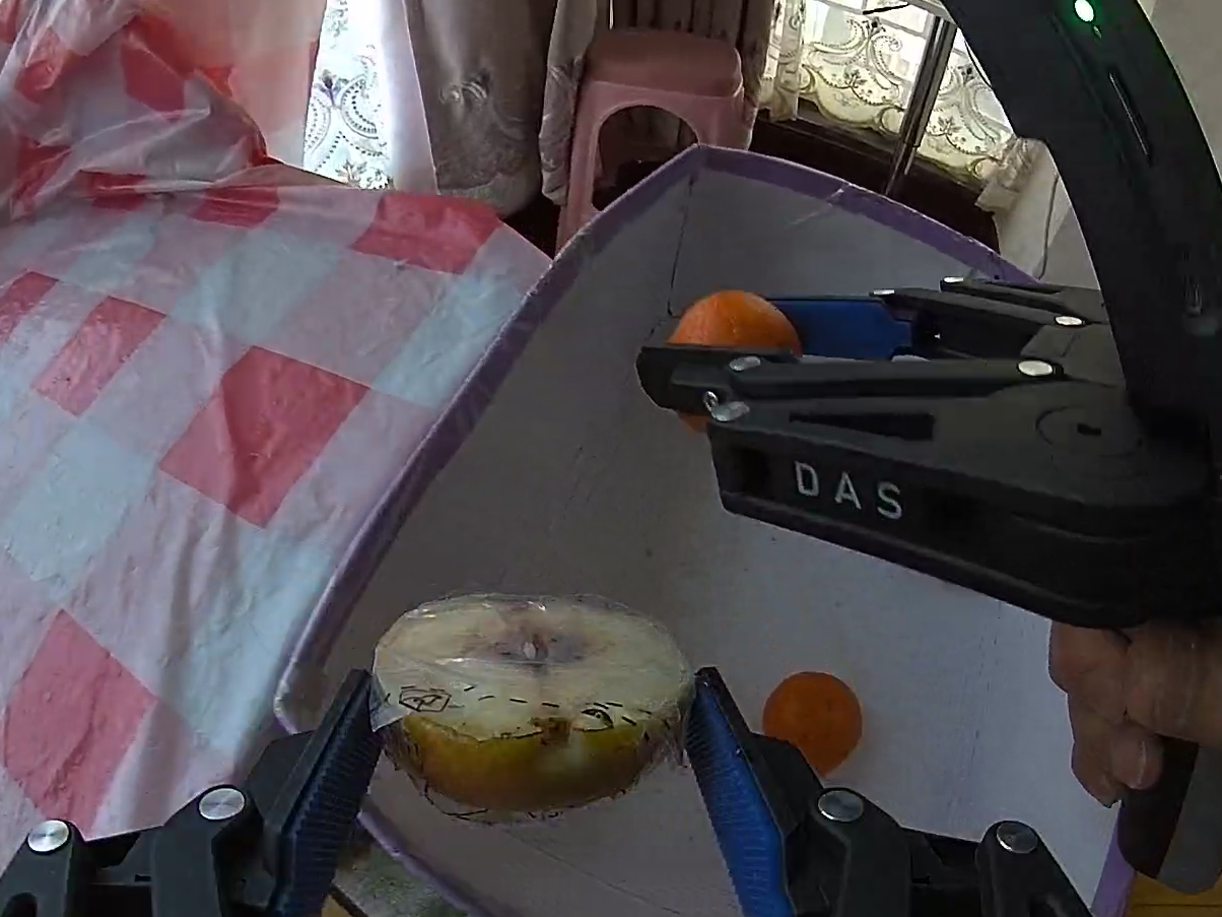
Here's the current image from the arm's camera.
The red-and-white checked plastic cloth near (78, 387) is placed, relative to the plastic-wrapped halved apple, to the left in this shot.
If the plastic-wrapped halved apple were picked up and set down at the orange near (812, 713), it would have traveled across the image to the right.
Camera depth of the red-and-white checked plastic cloth near (78, 387) relative to the plastic-wrapped halved apple: farther.
In image terms, the vertical direction the orange near (812, 713) must move to reach the red-and-white checked plastic cloth near (78, 387) is up.
toward the plastic-wrapped halved apple, the camera-relative depth direction for the orange near (812, 713): closer
